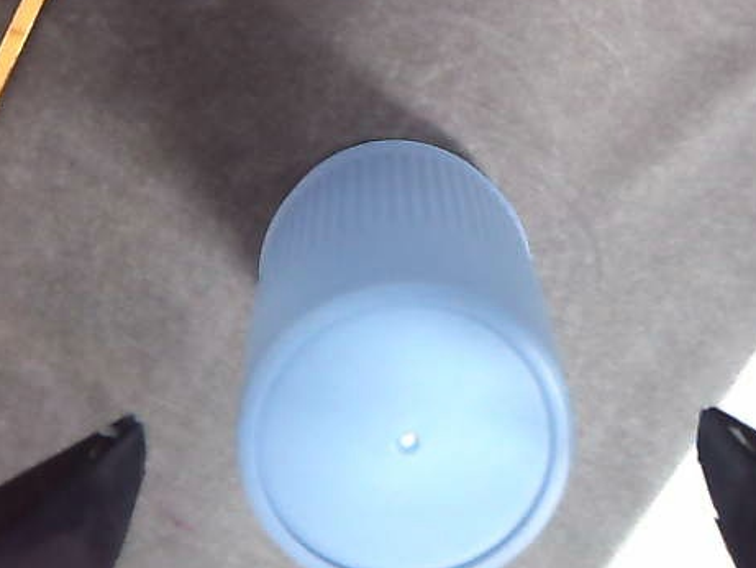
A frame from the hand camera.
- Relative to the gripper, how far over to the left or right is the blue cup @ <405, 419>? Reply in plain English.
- 4mm left, roughly.
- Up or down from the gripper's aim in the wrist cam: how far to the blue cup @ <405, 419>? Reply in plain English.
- Shift 2mm up to line up.
